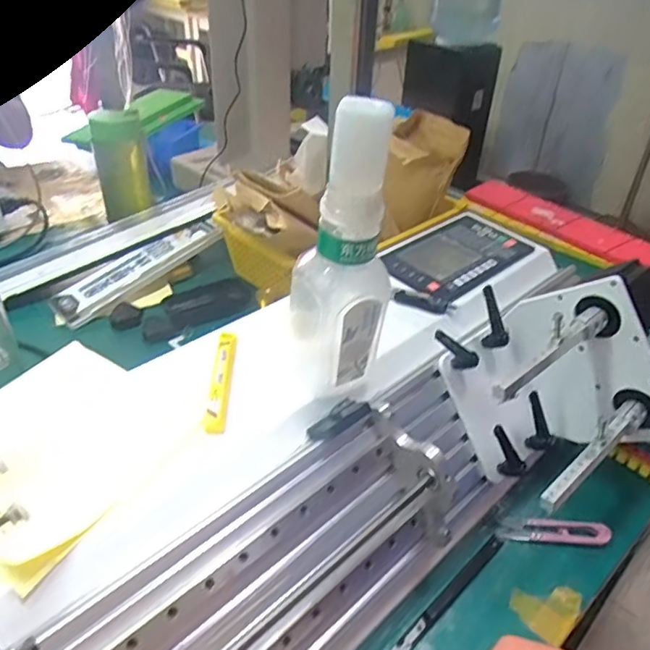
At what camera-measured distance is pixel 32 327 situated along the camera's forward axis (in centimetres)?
71.3

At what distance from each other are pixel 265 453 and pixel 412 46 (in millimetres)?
1975

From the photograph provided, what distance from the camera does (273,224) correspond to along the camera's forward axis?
64.0cm

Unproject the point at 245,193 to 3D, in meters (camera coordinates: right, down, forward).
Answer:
(-0.096, -0.160, 0.696)

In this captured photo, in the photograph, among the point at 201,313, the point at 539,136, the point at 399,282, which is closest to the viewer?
the point at 399,282

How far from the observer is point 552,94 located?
2022 millimetres

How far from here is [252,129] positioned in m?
0.915

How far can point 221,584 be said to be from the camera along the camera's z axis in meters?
0.338

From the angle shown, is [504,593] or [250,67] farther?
[250,67]

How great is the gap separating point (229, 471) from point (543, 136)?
2145 millimetres

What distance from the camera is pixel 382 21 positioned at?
2404mm

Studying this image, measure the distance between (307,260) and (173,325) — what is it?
1.183 feet

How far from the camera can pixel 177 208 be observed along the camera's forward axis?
81.4 centimetres

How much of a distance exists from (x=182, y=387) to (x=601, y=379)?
1.117 feet

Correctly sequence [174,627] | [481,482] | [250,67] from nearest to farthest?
[174,627], [481,482], [250,67]

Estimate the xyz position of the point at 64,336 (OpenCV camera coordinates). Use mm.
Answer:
(-314, 14, 692)

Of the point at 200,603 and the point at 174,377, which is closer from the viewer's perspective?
the point at 200,603

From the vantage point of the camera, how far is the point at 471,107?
192.7 cm

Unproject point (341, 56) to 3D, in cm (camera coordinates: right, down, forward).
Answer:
(1.4, -22.9, 48.9)

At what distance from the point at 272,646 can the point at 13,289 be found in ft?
1.956

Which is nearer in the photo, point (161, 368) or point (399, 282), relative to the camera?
point (161, 368)

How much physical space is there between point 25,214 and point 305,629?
31.49 inches

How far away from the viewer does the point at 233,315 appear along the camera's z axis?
28.45 inches
